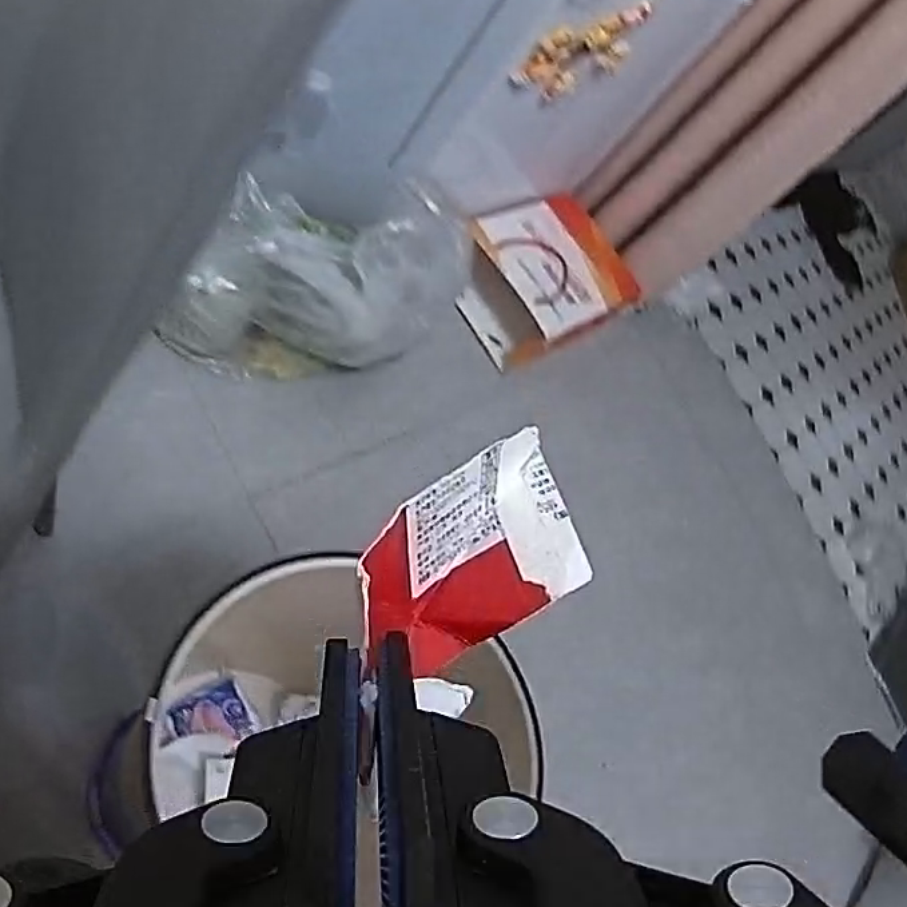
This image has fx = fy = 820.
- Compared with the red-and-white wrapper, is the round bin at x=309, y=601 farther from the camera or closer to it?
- Farther
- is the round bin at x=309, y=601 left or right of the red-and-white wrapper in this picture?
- Left
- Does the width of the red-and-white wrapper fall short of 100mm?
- Yes
